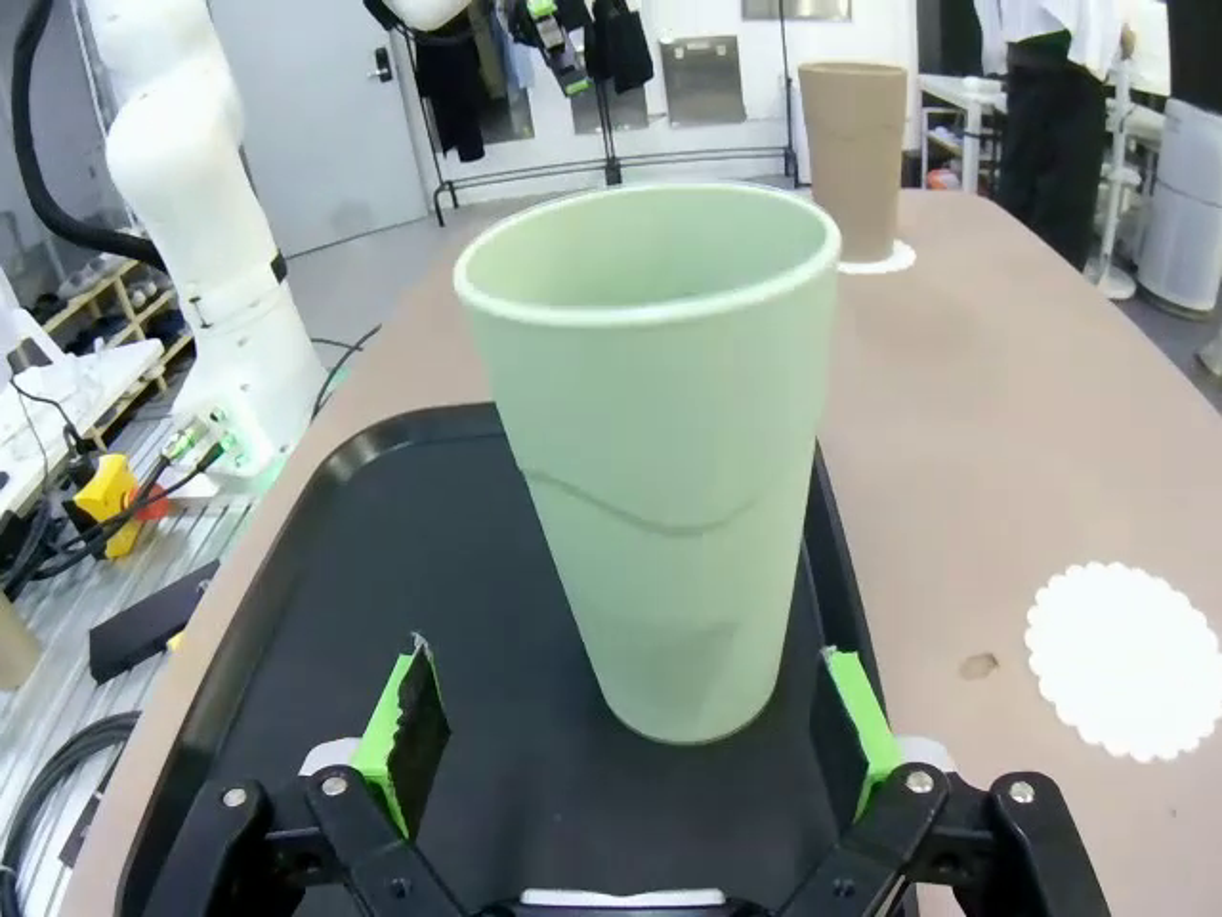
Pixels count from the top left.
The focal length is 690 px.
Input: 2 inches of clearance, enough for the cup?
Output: No.
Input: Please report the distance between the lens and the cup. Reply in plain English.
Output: 5 inches or so.
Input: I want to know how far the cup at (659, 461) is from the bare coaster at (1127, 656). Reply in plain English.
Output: Somewhere around 9 inches.
